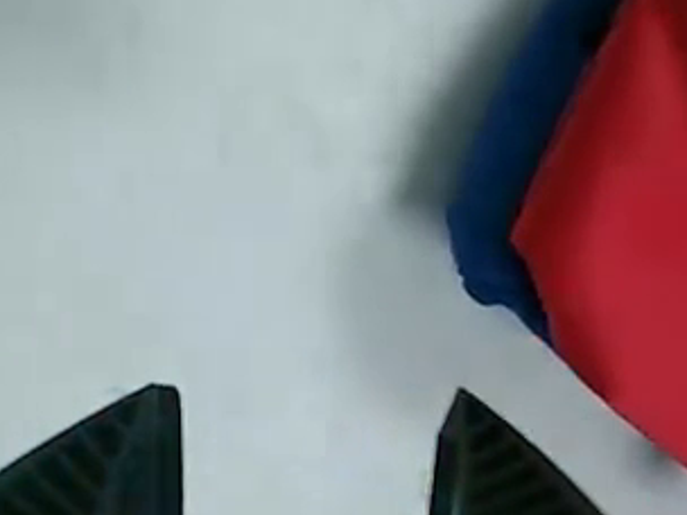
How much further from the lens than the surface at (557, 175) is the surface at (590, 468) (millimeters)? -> about 44 mm
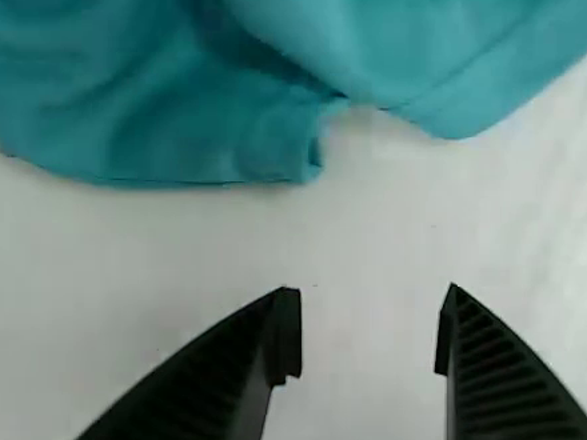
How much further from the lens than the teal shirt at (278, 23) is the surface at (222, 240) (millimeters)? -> about 38 mm
